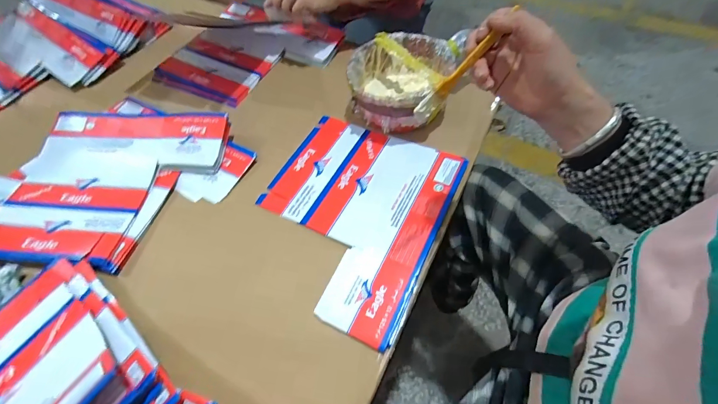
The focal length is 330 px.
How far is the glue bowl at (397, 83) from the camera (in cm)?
63.1
